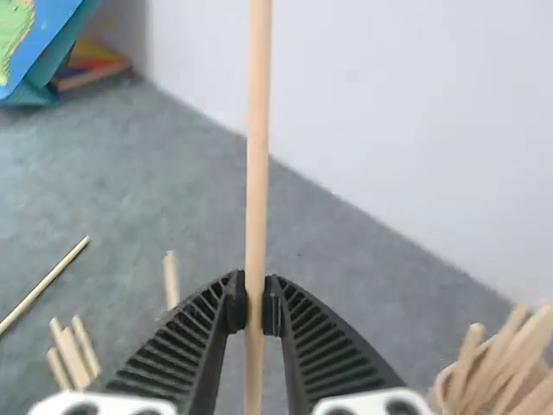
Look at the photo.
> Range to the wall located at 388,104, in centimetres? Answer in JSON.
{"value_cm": 40.2}
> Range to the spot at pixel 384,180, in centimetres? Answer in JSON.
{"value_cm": 45.2}
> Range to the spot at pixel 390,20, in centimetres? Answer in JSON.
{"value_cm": 35.9}
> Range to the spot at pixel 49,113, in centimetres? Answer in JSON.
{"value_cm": 47.7}
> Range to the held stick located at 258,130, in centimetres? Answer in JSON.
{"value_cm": 10.6}
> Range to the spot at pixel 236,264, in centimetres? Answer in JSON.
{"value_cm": 39.2}
